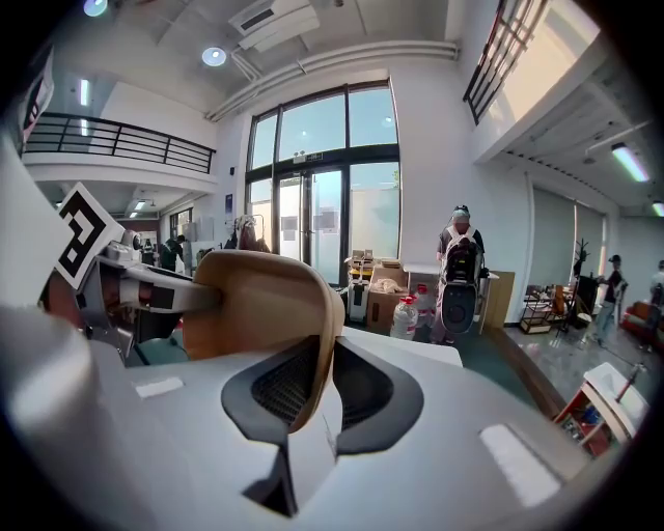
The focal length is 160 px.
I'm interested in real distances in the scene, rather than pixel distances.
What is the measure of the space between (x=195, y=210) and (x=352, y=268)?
5077 mm

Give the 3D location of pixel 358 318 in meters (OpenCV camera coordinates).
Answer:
(0.331, 0.682, 1.761)

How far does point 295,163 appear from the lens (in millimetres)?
2766

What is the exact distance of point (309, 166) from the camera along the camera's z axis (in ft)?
8.875

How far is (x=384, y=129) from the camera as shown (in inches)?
85.24

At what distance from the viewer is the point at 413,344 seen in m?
0.449

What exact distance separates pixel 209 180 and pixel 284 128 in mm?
2275

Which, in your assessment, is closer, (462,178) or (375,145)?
(462,178)

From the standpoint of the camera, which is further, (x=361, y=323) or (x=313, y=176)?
(x=313, y=176)

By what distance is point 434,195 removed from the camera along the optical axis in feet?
6.231

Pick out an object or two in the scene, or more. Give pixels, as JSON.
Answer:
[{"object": "backpack", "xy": [457, 275]}]

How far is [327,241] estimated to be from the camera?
2.861m

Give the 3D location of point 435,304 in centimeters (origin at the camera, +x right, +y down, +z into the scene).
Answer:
(127.4, 53.0, 166.2)

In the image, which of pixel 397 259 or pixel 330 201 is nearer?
pixel 397 259

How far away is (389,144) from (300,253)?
99.77 inches

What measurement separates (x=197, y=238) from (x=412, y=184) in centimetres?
520.1

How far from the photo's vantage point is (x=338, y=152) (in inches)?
97.40

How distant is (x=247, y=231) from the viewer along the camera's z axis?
286.2 centimetres
